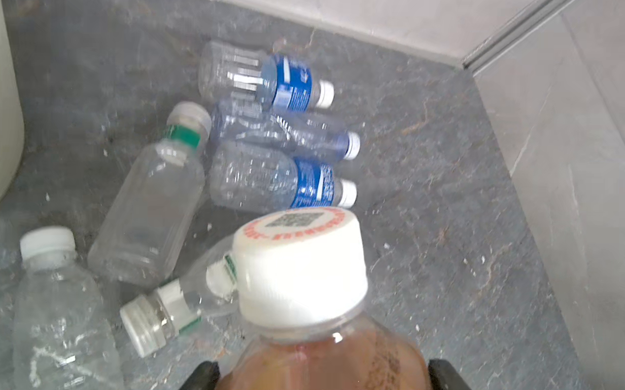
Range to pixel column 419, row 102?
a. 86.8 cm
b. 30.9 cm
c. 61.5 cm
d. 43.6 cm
c
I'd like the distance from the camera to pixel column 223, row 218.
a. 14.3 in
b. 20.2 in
a
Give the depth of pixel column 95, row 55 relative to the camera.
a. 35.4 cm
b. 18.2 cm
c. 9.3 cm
a
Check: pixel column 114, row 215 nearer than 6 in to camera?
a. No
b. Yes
a
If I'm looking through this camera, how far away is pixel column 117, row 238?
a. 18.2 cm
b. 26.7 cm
b
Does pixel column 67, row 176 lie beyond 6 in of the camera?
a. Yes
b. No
a
